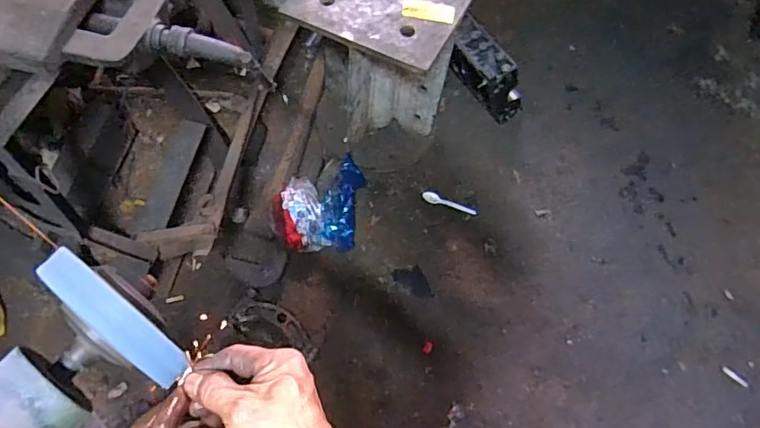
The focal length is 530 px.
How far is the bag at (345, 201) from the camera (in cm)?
143.0
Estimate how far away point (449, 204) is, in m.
1.441
